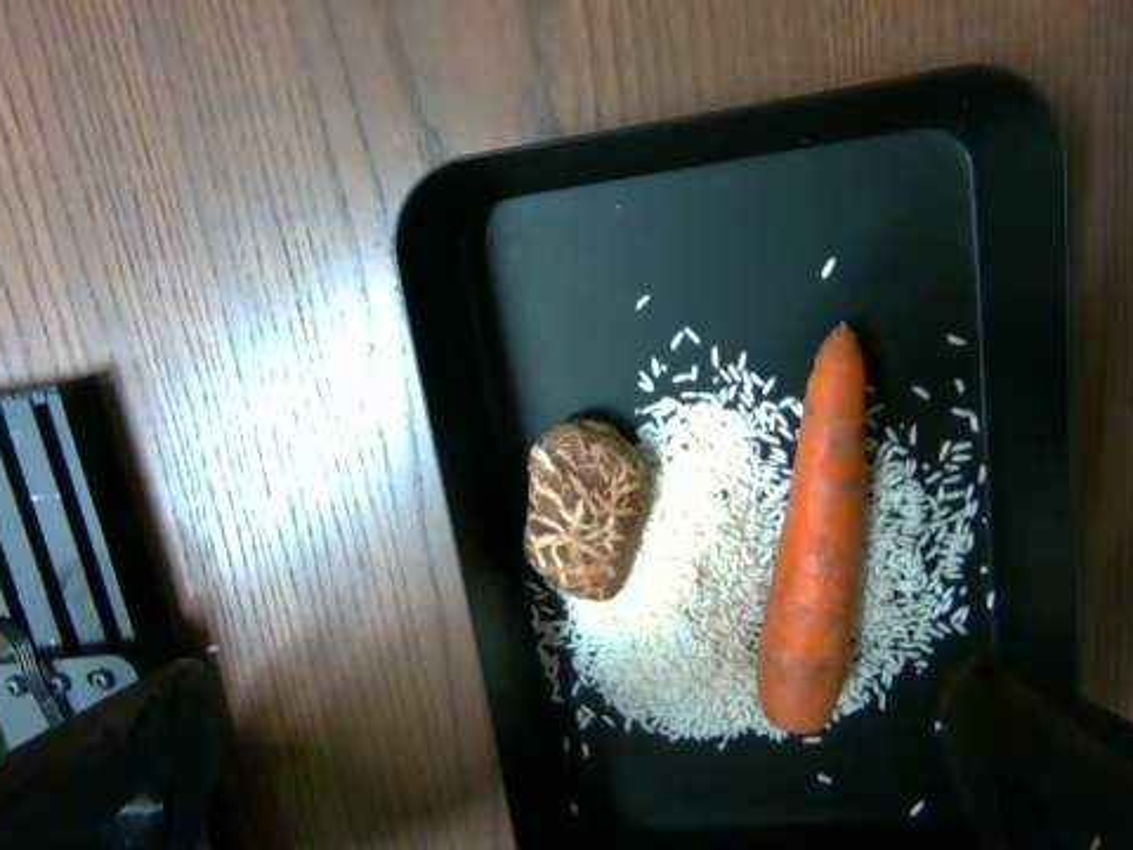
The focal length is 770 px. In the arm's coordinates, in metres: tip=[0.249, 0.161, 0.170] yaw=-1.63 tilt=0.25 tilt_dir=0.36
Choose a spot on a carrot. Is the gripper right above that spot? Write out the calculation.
Carrot: at (810, 600)
Where the gripper would land: (636, 411)
Offset right in the picture ≈ 0.060 m
Offset up in the picture ≈ -0.058 m
Picture right, in the arm's axes = (cos(yaw), sin(yaw)) = (cos(-1.63), sin(-1.63)) = (-0.059, -0.998)
Picture up, in the arm's axes = (-sin(yaw), cos(yaw)) = (0.998, -0.059)
Move = offset right · picture right + offset up · picture up = 0.060 · (-0.059, -0.998) + (-0.058) · (0.998, -0.059) = (-0.061, -0.056) m
Goal = tip + move = (0.249, 0.161) + (-0.061, -0.056) = (0.188, 0.105) m
Distance to move = √((-0.061)² + (-0.056)²) = 0.083 m
Lined up (within 0.02 m)? 0.083 ≥ 0.02, so no
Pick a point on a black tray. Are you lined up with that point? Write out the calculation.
Black tray: at (895, 178)
Where the gripper would land: (636, 411)
Offset right in the picture ≈ 0.080 m
Offset up in the picture ≈ 0.077 m
Picture right, in the arm's axes = (cos(yaw), sin(yaw)) = (cos(-1.63), sin(-1.63)) = (-0.059, -0.998)
Picture up, in the arm's axes = (-sin(yaw), cos(yaw)) = (0.998, -0.059)
Move = offset right · picture right + offset up · picture up = 0.080 · (-0.059, -0.998) + 0.077 · (0.998, -0.059) = (0.072, -0.084) m
Goal = tip + move = (0.249, 0.161) + (0.072, -0.084) = (0.321, 0.077) m
Distance to move = √(0.072² + (-0.084)²) = 0.111 m
Lined up (within 0.02 m)? 0.111 ≥ 0.02, so no
